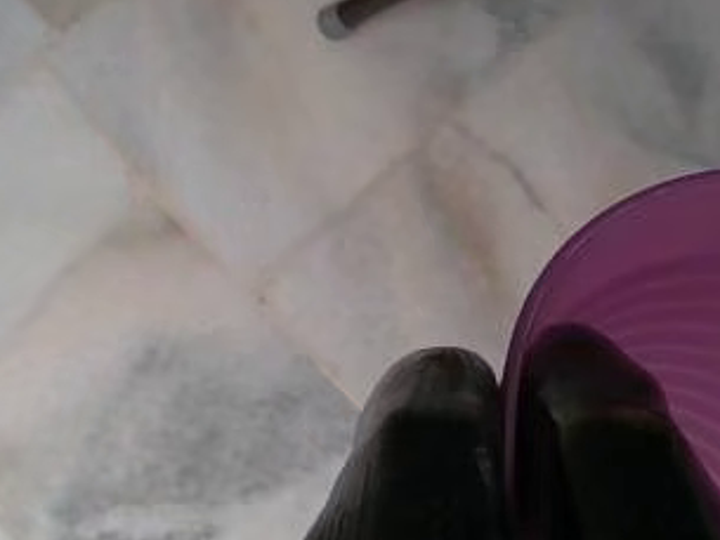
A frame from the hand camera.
Judging by eye, the spot at pixel 636,531 is 60 millimeters from the camera.
Of the two, the spot at pixel 671,114 and the spot at pixel 610,369, the farther is the spot at pixel 671,114.
The spot at pixel 194,369 appears at a camera distance of 719 millimeters.
In camera coordinates, the spot at pixel 683,137 has a depth of 699 millimeters.
